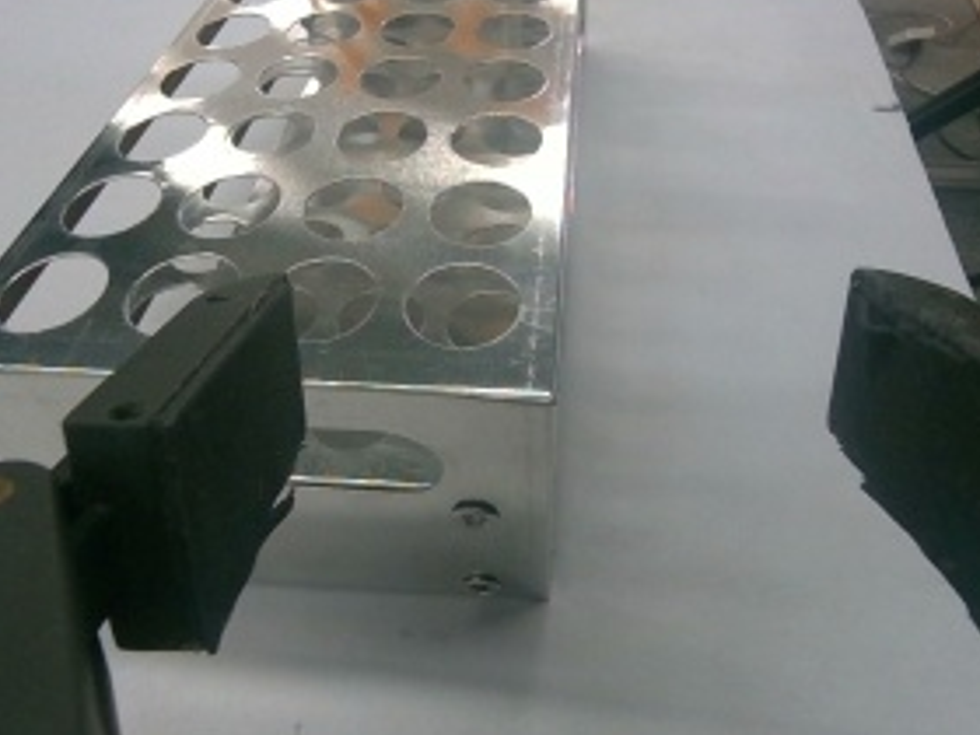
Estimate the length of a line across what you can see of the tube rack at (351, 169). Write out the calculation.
Real size ≈ 10.1 cm
Edge pixels: (26, 224), (561, 252)
Size in pixels = sqrt((561 - 26)^2 + (252 - 224)^2) = 536 px
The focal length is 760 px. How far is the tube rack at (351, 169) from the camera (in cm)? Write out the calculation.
Depth = focal length * real size / size in pixels = 760 * 10.1 / 536 = 14.3 cm
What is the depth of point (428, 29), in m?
0.191
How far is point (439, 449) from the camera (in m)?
0.127
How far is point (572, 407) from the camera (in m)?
0.202
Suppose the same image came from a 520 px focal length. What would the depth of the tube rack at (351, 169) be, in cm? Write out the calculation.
Depth = focal length * real size / size in pixels = 520 * 10.1 / 536 = 9.8 cm
